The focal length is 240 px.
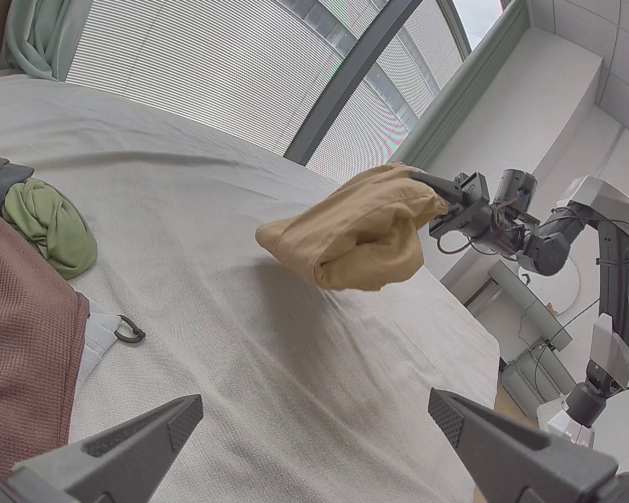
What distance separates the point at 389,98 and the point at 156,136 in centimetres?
154.6

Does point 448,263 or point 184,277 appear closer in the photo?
point 184,277

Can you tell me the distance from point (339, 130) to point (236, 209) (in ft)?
4.299

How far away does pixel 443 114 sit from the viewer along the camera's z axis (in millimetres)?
1718

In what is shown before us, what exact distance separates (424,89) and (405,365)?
78.51 inches

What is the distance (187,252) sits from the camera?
30.4cm

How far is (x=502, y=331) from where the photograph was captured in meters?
2.016

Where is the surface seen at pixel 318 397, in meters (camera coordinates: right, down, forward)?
(0.005, 0.163, 0.242)

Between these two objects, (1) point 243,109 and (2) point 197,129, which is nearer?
(2) point 197,129

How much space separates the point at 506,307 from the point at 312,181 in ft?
7.484

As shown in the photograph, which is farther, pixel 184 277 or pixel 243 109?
pixel 243 109

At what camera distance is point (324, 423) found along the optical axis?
21.7 centimetres

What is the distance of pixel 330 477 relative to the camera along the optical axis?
16.6 centimetres

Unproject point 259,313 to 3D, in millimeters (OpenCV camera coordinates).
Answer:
(-70, 77, 296)

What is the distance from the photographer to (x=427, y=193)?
0.248 metres

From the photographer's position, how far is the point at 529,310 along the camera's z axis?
66.69 inches

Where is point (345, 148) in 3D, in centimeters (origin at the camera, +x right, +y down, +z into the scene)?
(22.1, -72.8, 165.4)

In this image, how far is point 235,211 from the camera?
47.1 cm

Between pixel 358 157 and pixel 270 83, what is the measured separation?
2.738ft

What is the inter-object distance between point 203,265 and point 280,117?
4.353 ft

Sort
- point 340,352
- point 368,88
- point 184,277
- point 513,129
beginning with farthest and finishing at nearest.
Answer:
point 513,129 > point 368,88 > point 340,352 > point 184,277

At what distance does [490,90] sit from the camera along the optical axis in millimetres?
1721

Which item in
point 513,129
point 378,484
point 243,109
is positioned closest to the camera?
point 378,484
